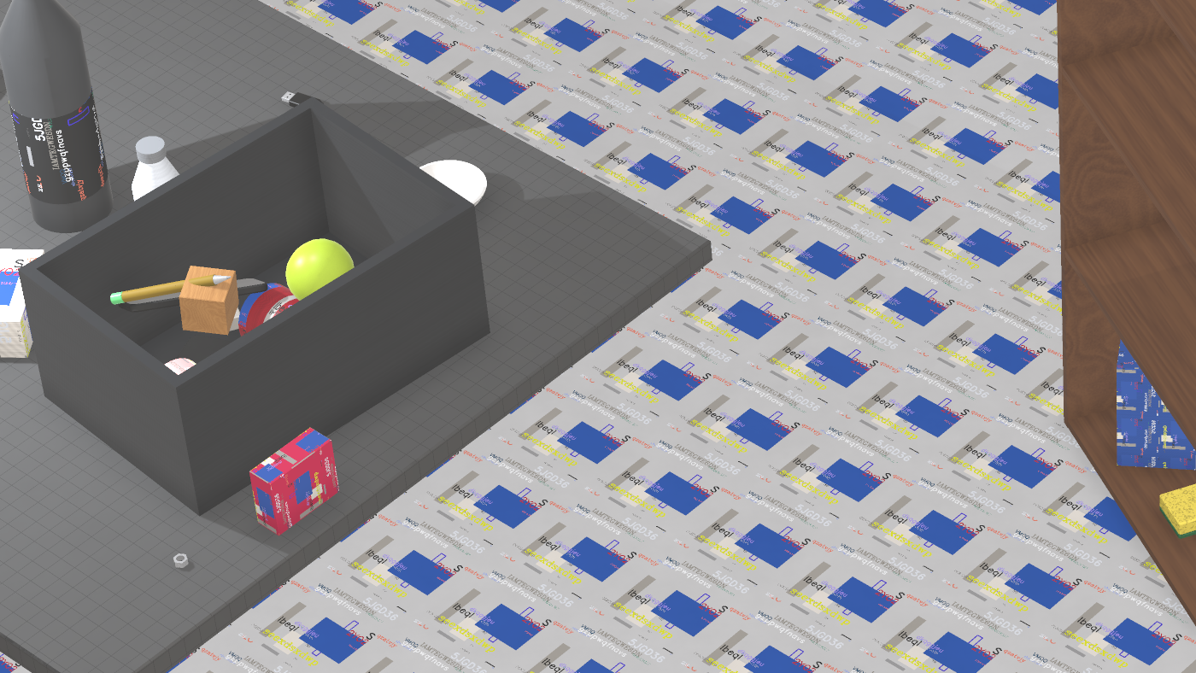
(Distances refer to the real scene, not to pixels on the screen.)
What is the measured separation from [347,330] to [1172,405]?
1209 millimetres

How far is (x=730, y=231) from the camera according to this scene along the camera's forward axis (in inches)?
240.49

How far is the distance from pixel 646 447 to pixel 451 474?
0.248 metres

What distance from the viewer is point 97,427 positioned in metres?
4.631

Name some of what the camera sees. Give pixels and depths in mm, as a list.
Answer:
- block (208, 302): 4558 mm

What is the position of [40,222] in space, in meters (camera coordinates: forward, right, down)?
(4.904, -0.595, -0.122)

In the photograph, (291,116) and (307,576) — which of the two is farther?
(307,576)

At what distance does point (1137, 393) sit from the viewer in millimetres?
5603

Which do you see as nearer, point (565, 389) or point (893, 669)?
point (893, 669)

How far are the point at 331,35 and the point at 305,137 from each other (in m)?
1.758

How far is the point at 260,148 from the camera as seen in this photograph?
472.7 centimetres

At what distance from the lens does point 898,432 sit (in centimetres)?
578.2

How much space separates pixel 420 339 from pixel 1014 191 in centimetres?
166.1

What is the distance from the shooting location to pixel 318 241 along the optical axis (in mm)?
4619

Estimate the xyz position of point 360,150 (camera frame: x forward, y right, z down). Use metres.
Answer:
(4.713, -0.244, -0.191)

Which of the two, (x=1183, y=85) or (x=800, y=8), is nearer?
(x=1183, y=85)

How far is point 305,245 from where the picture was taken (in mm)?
4617

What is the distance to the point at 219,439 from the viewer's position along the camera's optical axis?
4.510m
